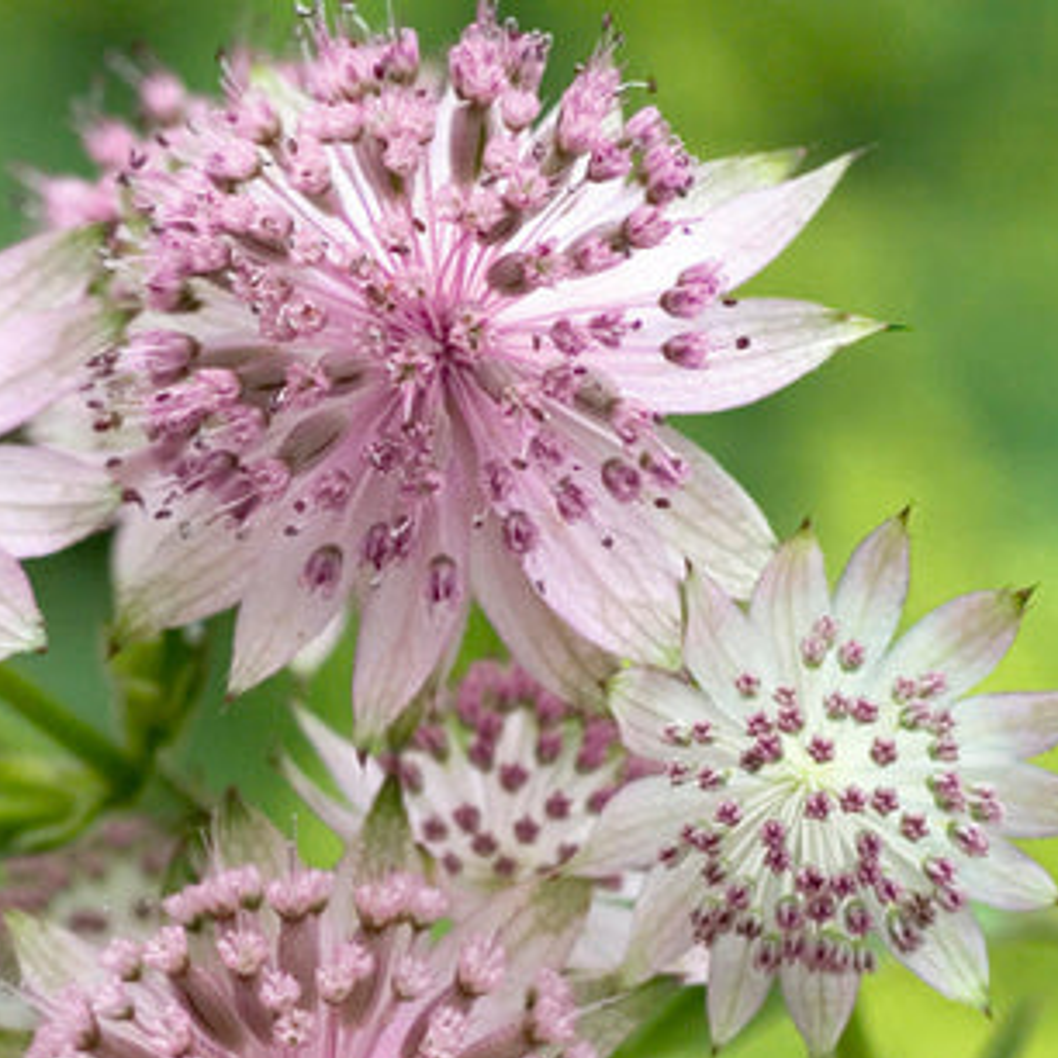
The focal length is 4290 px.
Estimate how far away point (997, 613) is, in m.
0.18
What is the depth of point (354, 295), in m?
0.18
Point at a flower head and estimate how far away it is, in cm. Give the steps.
Location: (444, 361)
Endpoints: (126, 465), (838, 174)
Size in pixels = √((838 − 126)² + (465 − 174)²) = 769 px
Actual size ≈ 3.2 cm
Distance from the camera = focal length × actual size ÷ size in pixels = 4290 × 3.2 ÷ 769 = 17.9 cm
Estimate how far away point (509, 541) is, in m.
0.18
